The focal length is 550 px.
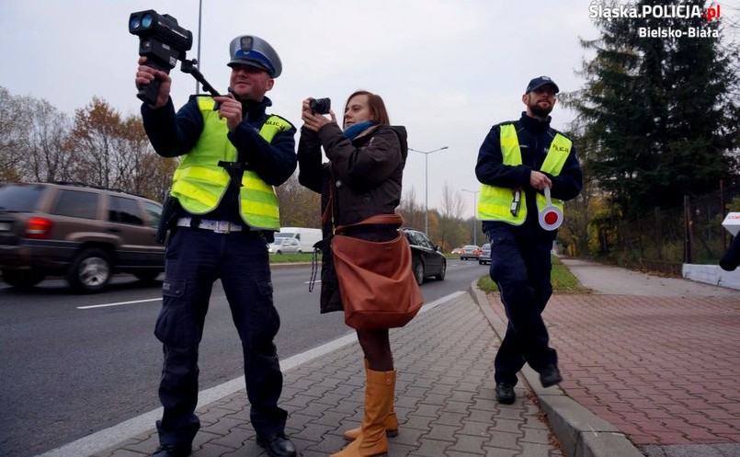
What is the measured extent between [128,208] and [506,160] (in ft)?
29.1

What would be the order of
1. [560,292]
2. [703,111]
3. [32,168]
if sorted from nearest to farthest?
1. [560,292]
2. [703,111]
3. [32,168]

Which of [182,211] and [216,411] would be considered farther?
[216,411]

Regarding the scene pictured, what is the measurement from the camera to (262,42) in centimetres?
284

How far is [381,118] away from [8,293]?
341 inches

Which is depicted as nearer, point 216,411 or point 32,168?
point 216,411

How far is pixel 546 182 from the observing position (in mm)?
3451

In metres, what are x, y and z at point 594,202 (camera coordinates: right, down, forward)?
(16.04, -1.84, 39.22)

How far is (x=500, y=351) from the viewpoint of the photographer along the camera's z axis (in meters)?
3.64

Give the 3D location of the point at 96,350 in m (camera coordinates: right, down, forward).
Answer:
(-2.65, 1.18, 5.31)

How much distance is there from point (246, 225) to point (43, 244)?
753cm

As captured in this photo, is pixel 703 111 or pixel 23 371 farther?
pixel 703 111

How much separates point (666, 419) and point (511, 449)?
90cm

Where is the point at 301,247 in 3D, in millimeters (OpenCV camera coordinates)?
(-5554, 1555, 44188)

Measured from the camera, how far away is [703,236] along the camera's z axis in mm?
13078

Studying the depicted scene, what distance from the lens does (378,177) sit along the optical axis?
8.83 ft

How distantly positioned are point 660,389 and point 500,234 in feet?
5.08

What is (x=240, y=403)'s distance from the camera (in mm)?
3572

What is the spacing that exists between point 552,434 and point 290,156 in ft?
6.87

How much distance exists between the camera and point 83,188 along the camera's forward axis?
9719 mm

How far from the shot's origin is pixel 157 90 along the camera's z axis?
7.68 feet

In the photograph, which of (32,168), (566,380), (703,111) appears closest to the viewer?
(566,380)

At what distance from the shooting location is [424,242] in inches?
632
